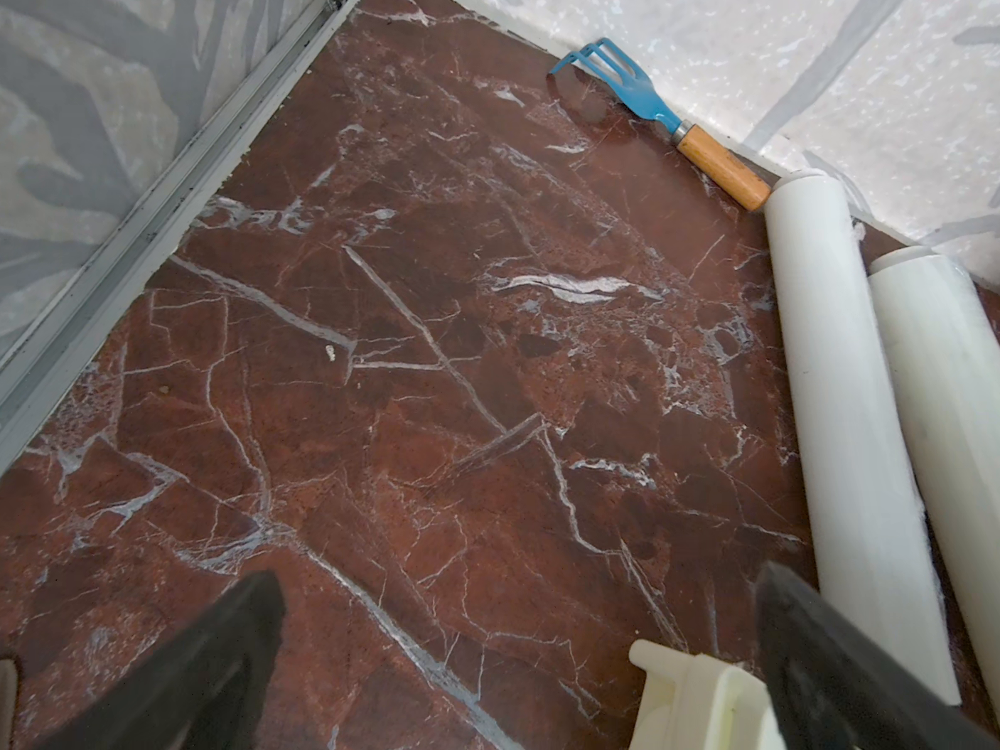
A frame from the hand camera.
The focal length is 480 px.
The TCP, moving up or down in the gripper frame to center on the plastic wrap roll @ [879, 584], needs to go 14.8 cm down.
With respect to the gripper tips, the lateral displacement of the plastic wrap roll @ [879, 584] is 19.9 cm to the right.
